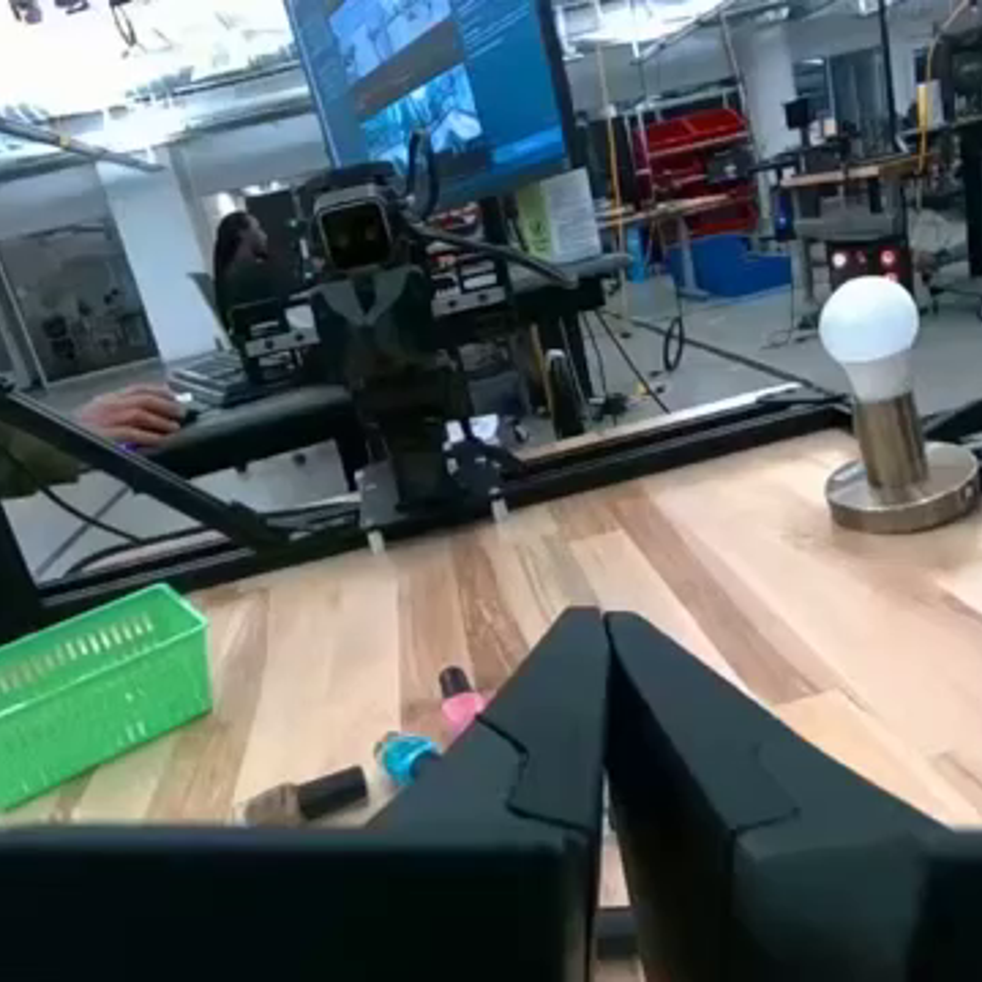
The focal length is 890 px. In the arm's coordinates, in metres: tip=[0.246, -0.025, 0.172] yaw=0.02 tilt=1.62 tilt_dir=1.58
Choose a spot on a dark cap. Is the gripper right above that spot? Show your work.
Dark cap: at (334, 792)
Going straight down, the gripper lands: below the picture
Error right in the picture ≈ -0.140 m
Error up in the picture ≈ 0.254 m
Picture right, in the arm's axes = (cos(yaw), sin(yaw)) = (cos(0.02), sin(0.02)) = (1.000, 0.020)
Picture up, in the arm's axes = (-sin(yaw), cos(yaw)) = (-0.020, 1.000)
Move = error right × picture right + error up × picture up = -0.140 × (1.000, 0.020) + 0.254 × (-0.020, 1.000) = (-0.145, 0.251) m
Target = tip + move = (0.246, -0.025) + (-0.145, 0.251) = (0.101, 0.226) m
Length of the move = √((-0.145)² + 0.251²) = 0.290 m
Lined up (within 0.02 m)? 0.290 ≥ 0.02, so no
